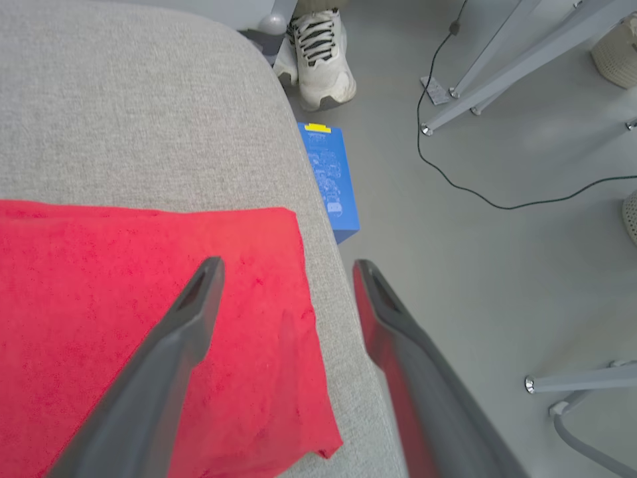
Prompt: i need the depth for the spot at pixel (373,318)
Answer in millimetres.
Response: Maybe 87 mm.

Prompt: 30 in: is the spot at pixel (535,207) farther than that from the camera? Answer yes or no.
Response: yes

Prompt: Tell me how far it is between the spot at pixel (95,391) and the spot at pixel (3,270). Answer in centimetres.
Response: approx 8.0 cm

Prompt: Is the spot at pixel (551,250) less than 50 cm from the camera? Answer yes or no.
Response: no

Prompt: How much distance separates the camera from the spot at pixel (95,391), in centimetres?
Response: Depth: 15.2 cm.

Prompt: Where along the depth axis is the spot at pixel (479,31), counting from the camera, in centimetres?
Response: Its depth is about 134.6 cm.

